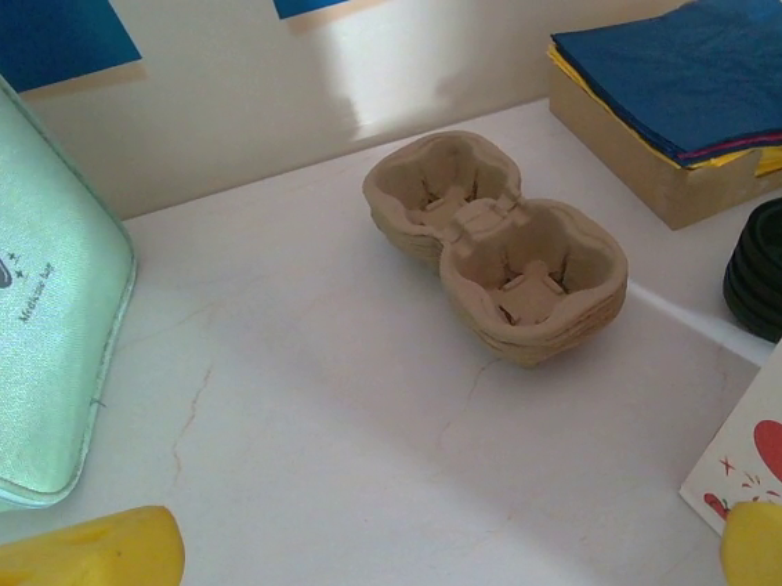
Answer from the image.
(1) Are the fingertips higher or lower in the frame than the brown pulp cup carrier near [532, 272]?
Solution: lower
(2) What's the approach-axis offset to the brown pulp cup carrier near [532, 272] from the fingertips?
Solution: ~0.30 m
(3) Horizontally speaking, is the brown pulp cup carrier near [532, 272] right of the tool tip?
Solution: yes
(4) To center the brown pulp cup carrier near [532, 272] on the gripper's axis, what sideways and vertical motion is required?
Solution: right: 0.06 m and down: 0.06 m
